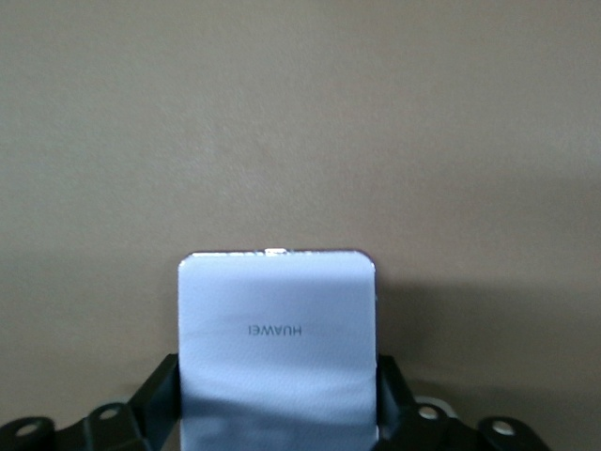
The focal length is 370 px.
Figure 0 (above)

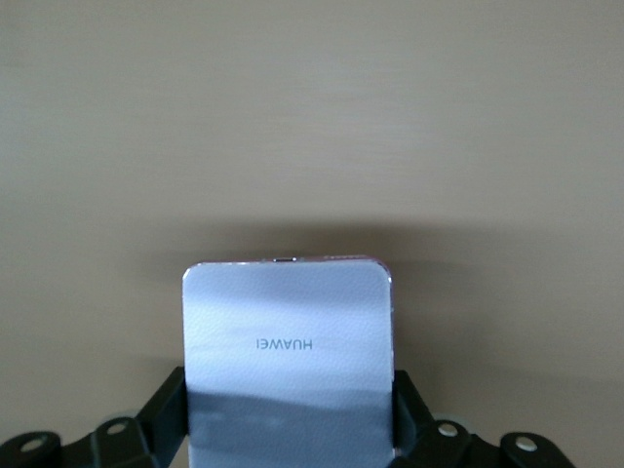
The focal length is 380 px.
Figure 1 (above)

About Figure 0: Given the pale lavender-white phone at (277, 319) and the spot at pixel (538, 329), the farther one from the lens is the spot at pixel (538, 329).
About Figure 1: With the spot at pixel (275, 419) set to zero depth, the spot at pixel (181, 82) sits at 4 cm.
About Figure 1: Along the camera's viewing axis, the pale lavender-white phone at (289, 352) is 12 cm out.
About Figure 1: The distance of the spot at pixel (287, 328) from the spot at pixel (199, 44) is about 13 cm.
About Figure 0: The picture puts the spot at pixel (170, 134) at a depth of 15 cm.
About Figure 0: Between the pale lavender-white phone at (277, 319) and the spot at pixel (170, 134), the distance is 9 cm.
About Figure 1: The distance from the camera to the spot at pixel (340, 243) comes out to 17 cm.
